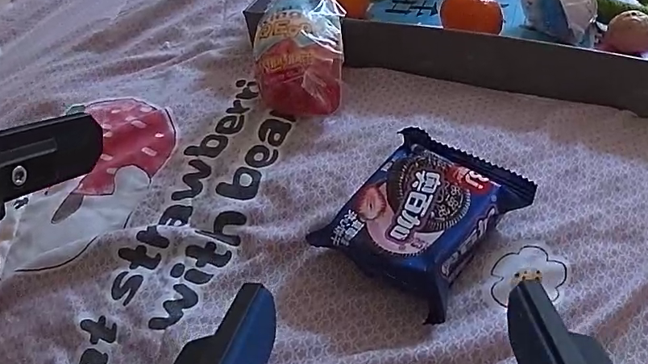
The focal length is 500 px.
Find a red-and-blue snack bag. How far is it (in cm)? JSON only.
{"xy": [299, 61], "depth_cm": 25.2}
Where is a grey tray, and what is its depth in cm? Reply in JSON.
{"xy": [529, 77], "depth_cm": 28.0}
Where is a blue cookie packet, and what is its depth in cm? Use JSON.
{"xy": [423, 217], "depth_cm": 19.3}
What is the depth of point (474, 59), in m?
0.284
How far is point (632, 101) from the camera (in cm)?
26.8
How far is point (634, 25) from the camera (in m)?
0.286
